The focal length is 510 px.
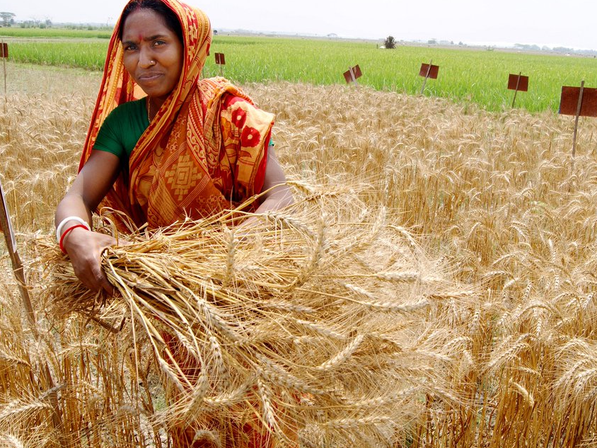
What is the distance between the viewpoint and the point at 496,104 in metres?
11.9

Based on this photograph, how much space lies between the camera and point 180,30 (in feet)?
5.18

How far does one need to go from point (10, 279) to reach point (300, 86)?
11.2 m

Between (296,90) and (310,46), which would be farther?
(310,46)

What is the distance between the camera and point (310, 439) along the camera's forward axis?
3.73ft

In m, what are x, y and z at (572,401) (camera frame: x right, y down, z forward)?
(0.96, 0.62, 1.71)

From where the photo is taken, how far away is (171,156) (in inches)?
62.0

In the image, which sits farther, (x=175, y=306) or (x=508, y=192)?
(x=508, y=192)

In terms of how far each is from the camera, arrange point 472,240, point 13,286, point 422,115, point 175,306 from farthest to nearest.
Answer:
point 422,115 > point 472,240 > point 13,286 > point 175,306

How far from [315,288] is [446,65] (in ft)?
86.2

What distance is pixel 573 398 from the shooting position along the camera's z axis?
1.70 m

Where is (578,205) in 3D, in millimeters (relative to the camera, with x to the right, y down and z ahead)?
(1969, -129, 3433)

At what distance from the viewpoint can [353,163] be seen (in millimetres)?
4123

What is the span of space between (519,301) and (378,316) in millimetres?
1455

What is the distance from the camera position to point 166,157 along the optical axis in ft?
5.20

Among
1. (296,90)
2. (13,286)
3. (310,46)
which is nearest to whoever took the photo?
(13,286)

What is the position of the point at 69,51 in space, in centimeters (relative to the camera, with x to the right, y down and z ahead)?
(-1106, -840, 2564)

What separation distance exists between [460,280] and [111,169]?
198cm

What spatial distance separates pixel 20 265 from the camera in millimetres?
1518

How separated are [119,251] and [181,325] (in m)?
0.23

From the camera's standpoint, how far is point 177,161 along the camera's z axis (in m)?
1.57

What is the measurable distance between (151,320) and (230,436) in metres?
0.38

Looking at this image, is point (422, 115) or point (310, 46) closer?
point (422, 115)
